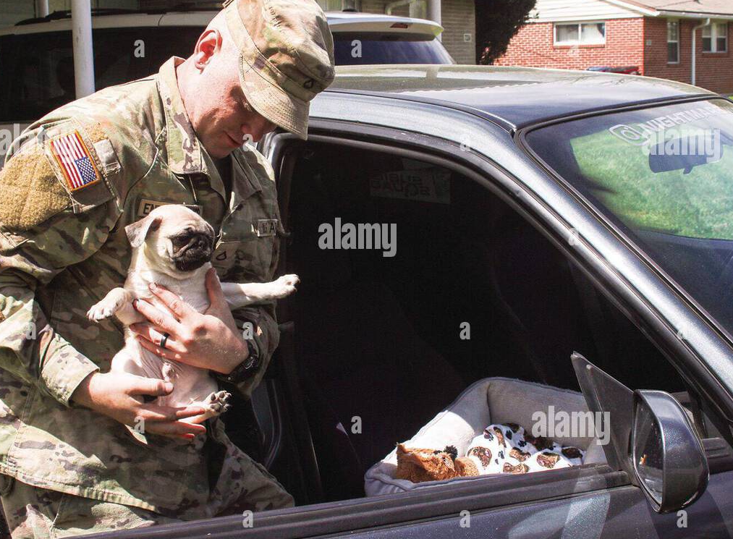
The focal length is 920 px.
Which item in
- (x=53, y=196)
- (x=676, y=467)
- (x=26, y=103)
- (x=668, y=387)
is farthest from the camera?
(x=26, y=103)

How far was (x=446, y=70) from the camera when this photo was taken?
9.95ft

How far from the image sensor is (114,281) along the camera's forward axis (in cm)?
193

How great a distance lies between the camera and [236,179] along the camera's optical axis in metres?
2.09

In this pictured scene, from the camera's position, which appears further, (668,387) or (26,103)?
(26,103)

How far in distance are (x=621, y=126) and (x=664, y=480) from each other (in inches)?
41.6

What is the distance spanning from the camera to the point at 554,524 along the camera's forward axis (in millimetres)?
1615

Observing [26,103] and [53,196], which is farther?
[26,103]

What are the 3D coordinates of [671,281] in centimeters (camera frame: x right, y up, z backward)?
(58, -2, -176)

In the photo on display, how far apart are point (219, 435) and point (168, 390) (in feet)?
1.36

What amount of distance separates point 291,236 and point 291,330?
0.34 metres

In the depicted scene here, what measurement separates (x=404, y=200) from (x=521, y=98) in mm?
918

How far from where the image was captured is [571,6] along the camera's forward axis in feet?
102

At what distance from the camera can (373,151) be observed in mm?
2325

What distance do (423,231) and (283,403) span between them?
93cm

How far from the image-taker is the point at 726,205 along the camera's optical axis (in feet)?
7.39

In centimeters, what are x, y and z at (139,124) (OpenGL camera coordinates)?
(-47, 30, -189)

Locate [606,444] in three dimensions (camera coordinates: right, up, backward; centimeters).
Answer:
(44, -32, -171)

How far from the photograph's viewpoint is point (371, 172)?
308 cm

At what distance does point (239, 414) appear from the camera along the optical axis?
2.42 m

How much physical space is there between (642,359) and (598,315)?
200 mm

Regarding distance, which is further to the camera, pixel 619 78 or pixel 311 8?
pixel 619 78

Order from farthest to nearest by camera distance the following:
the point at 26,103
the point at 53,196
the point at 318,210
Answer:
1. the point at 26,103
2. the point at 318,210
3. the point at 53,196
